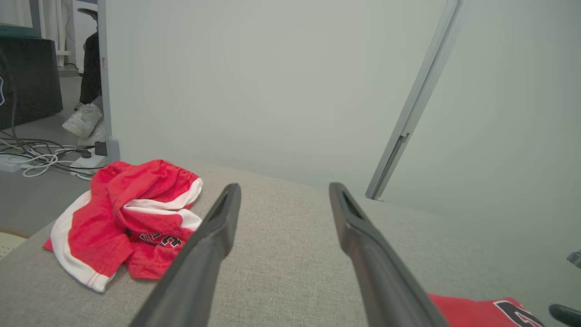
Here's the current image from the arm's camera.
How much larger is the depth of the spot at (50,61) than that of the spot at (250,116)? Answer in a sentence. That's about 54.0 cm.
What is the distance between the spot at (50,61) and the spot at (445,103), measured point to point? Answer in a sentence. The distance is about 215.2 cm.
Tell me if the spot at (365,112) is nearer to the camera than 30 cm. Return a boolean. False
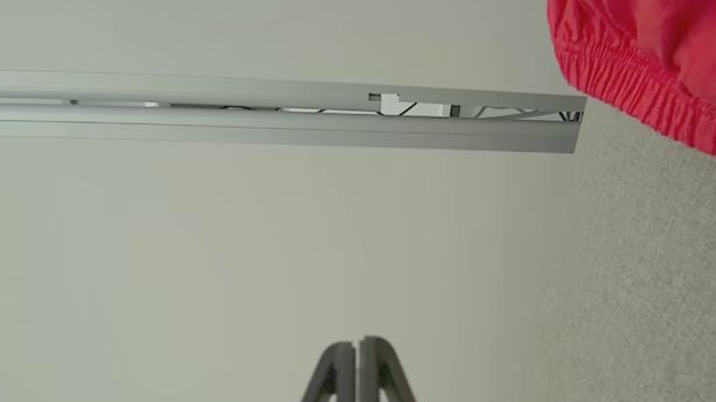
How much larger is the depth of the spot at (82,52) than that of the spot at (703,220)? Answer in a sentence. That's about 46.5 cm.
What is the distance between the spot at (703,220) and the spot at (537,217), measured point to point? Answer in a sentence. The distance is about 52.3 cm.
Tell me if the spot at (119,198) is nearer to the camera than 30 cm. Return a boolean. False
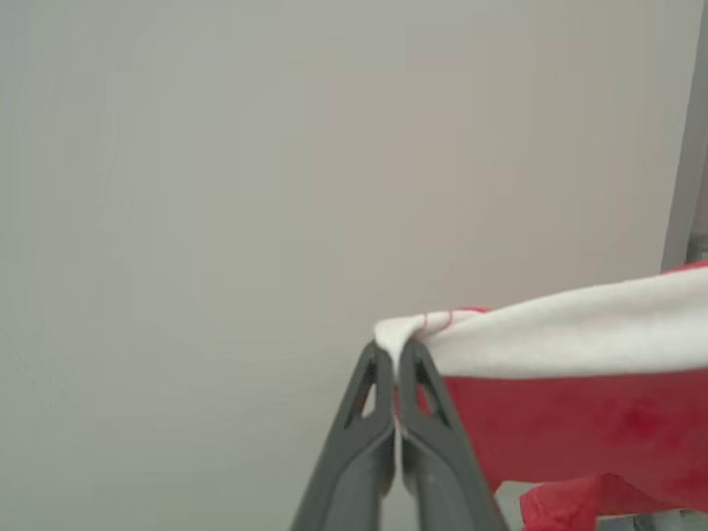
How much larger is the depth of the spot at (75,471) than that of the spot at (67,93)? Answer in a sentence. That's about 9.6 cm.
What is the distance between the spot at (326,257) and the spot at (459,98), measured point to point? Answer in a sentence. The distance is about 14.5 cm.
Tell me if the spot at (181,230) is nearer to the camera than 16 cm. Return a boolean. False
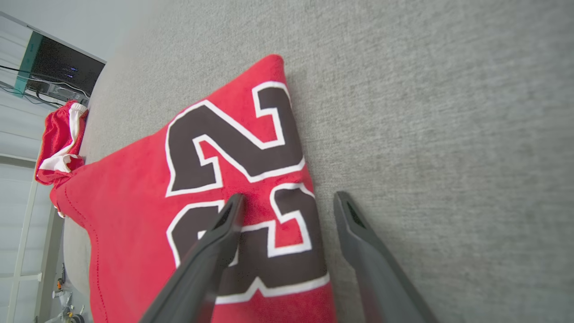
How much larger is the depth of the spot at (148,65) than that of the spot at (471,24)? Answer in a sentence. That's about 17.1 cm.
What is the distance between the spot at (471,24) and the spot at (65,39), measured point to point? Answer in a sentence. The distance is about 119.2 cm.
Tell me if the spot at (41,274) is nearer to the camera than 300 cm. Return a boolean. True
